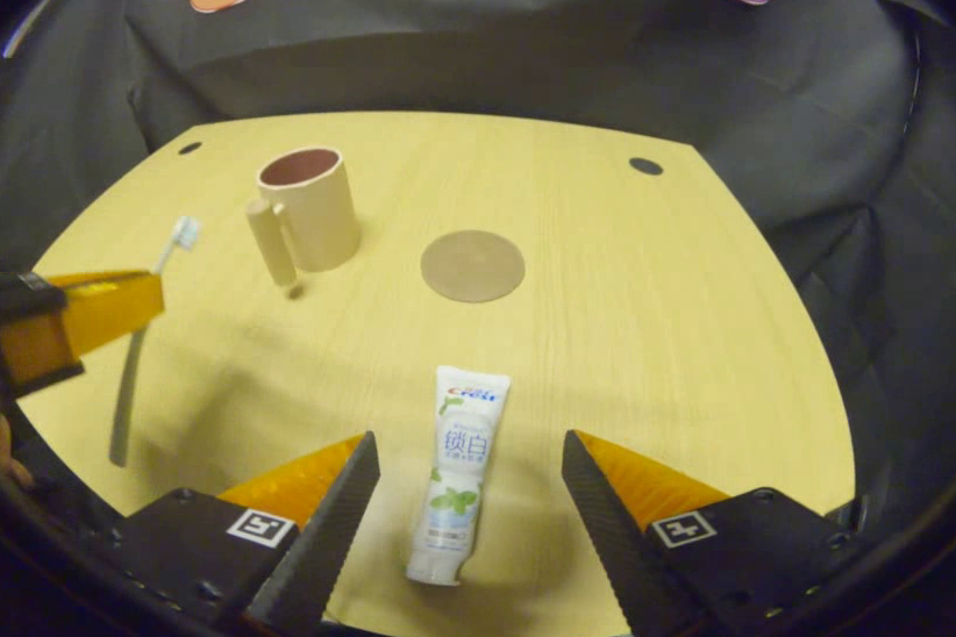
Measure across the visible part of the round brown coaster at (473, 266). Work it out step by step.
Real size ~ 8.8 cm
Opposite edges: (420, 266), (525, 266)
Size in the image = 525 - 420 = 105 px
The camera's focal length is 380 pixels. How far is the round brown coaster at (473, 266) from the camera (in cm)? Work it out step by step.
Distance = focal length * real size / size in the image = 380 * 8.8 / 105 = 31.8 cm
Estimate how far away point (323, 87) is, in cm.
58.8
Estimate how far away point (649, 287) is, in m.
0.306
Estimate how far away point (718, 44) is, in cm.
40.8
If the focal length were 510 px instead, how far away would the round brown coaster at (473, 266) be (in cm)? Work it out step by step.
Distance = focal length * real size / size in the image = 510 * 8.8 / 105 = 42.7 cm
